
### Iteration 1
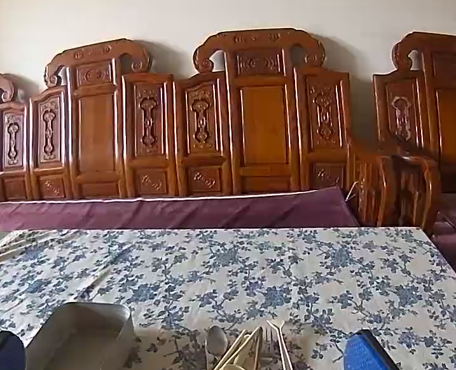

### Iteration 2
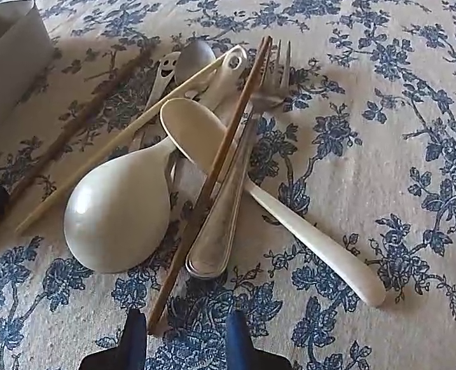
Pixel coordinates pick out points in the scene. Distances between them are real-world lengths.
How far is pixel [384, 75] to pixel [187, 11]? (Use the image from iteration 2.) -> around 180 mm
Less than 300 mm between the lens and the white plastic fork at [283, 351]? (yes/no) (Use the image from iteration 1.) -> no
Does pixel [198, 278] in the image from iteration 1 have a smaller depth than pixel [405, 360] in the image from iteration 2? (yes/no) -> no
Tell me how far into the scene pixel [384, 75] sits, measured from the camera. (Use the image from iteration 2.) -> around 267 mm
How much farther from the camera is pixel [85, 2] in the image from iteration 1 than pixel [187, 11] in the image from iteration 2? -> 1215 mm
